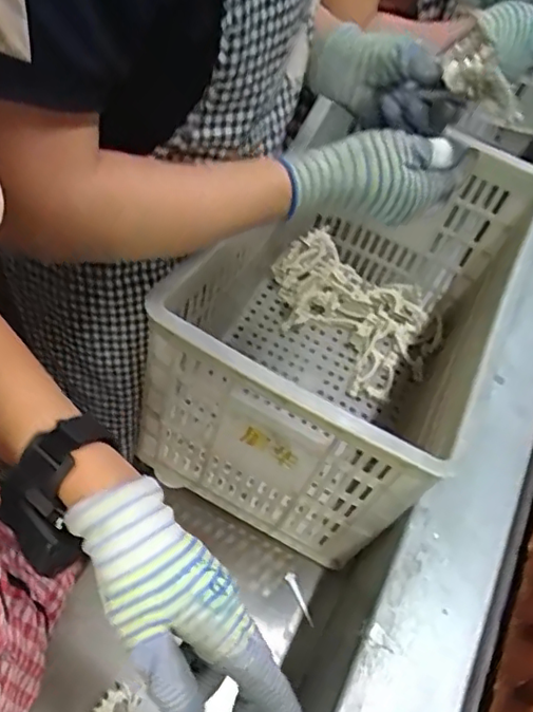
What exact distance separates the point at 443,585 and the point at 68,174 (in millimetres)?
434

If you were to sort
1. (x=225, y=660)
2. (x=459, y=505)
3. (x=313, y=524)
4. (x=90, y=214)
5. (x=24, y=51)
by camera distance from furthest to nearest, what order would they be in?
(x=313, y=524) → (x=459, y=505) → (x=90, y=214) → (x=24, y=51) → (x=225, y=660)

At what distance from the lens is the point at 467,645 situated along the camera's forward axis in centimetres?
48.3

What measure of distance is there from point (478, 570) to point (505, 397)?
20.7cm

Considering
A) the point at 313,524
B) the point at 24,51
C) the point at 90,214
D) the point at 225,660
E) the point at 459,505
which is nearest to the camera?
the point at 225,660

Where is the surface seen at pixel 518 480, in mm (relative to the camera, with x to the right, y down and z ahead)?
(234, 118, 583)

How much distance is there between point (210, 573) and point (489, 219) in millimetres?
662

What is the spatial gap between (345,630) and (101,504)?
41.0 centimetres

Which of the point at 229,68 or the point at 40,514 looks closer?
the point at 40,514

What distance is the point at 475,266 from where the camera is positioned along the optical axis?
0.876 m

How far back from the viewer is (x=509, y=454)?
60.7cm

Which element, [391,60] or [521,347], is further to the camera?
[521,347]

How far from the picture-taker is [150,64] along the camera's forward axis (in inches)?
16.80

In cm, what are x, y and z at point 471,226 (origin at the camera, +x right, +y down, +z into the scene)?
(26.4, -16.2, 86.2)

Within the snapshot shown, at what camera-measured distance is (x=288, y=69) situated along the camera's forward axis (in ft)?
1.842

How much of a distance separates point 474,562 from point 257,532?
255 millimetres

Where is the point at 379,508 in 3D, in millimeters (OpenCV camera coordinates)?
(106, 145, 573)

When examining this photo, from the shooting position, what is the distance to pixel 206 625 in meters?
0.307

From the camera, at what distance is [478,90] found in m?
0.565

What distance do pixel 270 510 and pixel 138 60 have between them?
0.470 metres

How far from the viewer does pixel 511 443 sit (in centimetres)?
61.8

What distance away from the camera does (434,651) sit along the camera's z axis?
480 millimetres

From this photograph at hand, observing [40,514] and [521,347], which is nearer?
[40,514]
